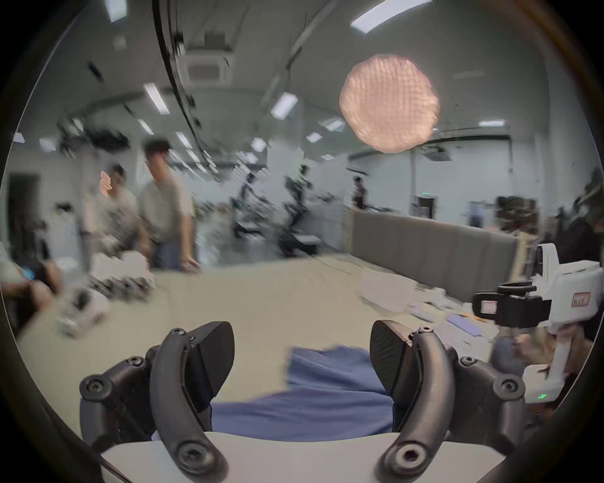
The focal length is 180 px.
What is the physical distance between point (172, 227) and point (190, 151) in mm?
6636

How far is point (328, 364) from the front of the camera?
38.3 centimetres

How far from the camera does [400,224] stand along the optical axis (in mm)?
931

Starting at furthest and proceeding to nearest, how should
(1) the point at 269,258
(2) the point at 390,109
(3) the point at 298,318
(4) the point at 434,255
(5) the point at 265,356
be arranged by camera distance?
(1) the point at 269,258
(2) the point at 390,109
(4) the point at 434,255
(3) the point at 298,318
(5) the point at 265,356

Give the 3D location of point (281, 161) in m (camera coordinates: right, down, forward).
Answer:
(-0.745, -2.835, 5.873)

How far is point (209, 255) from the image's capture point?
286.9 cm

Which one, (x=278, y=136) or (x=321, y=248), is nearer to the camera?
(x=321, y=248)

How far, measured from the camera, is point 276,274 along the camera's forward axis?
3.155 feet

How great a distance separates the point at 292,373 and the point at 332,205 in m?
3.206

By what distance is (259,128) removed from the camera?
605.3cm

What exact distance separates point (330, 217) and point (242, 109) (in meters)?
5.773

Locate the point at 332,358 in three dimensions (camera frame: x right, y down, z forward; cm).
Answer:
(8.0, 30.8, 40.2)

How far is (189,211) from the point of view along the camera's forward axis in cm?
118.4

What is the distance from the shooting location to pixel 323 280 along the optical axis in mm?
920

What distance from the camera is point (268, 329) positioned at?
1.693 ft

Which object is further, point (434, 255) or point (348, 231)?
point (348, 231)

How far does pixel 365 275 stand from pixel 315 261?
50.0 cm

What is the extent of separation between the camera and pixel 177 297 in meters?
0.610

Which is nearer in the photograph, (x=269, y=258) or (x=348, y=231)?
(x=348, y=231)

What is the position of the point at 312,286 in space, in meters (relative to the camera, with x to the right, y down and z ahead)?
(0.048, 0.215, 0.840)

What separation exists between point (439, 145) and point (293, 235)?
20.164ft

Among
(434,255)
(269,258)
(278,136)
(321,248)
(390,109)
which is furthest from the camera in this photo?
(278,136)

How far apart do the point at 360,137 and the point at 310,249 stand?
1.922 meters
